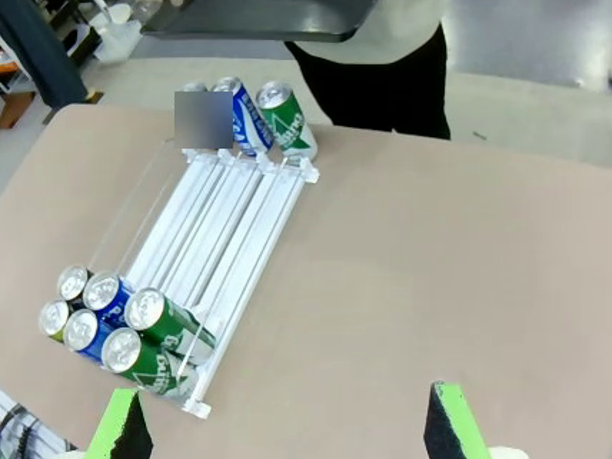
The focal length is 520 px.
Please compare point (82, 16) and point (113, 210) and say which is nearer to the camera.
Point (113, 210)
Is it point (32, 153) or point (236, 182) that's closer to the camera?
Point (236, 182)
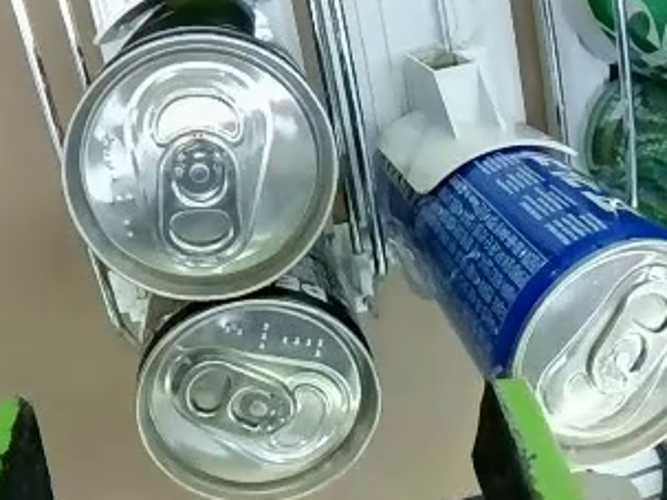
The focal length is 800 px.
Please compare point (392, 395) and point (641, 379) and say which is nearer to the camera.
Point (641, 379)
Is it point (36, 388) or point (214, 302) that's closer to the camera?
Point (214, 302)
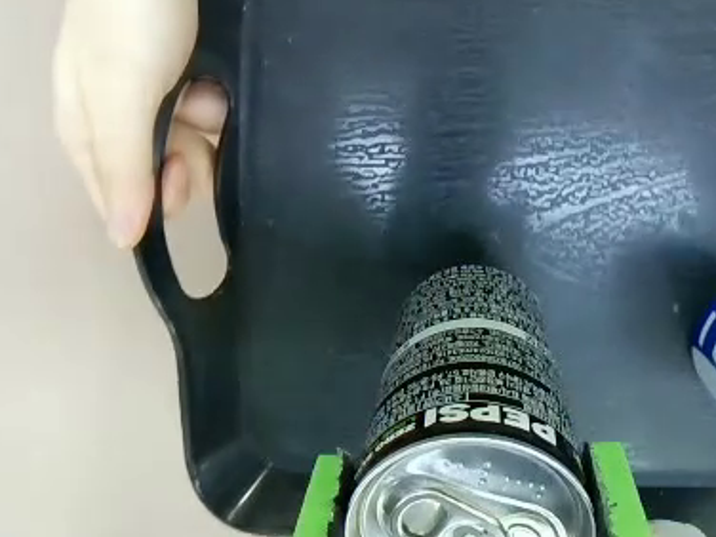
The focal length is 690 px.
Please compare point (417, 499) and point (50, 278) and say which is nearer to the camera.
Point (417, 499)
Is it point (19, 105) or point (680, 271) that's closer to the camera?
Point (680, 271)
